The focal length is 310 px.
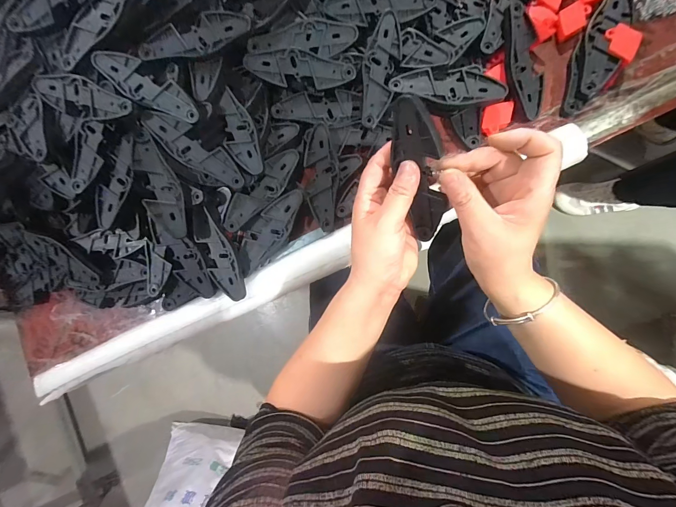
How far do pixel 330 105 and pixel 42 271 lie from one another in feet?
1.46

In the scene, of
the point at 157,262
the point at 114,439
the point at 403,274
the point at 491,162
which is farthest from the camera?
the point at 114,439

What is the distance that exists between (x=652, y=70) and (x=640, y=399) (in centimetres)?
35.5

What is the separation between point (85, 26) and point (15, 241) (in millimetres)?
296

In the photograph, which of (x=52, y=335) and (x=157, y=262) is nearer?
(x=157, y=262)

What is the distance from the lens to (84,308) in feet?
1.37

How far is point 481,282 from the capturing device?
272 mm

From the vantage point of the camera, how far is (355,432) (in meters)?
0.23

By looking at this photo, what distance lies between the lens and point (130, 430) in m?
1.15

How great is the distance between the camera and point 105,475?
1114 mm

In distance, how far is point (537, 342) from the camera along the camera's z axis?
28.6 cm

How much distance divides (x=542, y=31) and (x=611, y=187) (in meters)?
0.78

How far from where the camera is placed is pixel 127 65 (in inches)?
13.09

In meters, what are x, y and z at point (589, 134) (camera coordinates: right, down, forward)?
(0.282, -0.134, 0.356)

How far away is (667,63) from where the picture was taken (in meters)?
0.35

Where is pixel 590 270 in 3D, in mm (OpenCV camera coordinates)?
(808, 55, 1012)

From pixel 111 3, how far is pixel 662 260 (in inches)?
54.85

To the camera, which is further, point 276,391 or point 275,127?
point 275,127

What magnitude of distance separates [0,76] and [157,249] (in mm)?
261

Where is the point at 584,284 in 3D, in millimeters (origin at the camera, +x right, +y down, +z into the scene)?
(799, 101, 1023)

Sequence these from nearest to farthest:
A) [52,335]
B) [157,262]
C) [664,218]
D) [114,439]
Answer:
[157,262] < [52,335] < [664,218] < [114,439]

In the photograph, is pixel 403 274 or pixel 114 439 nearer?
pixel 403 274

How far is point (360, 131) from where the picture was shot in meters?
0.38
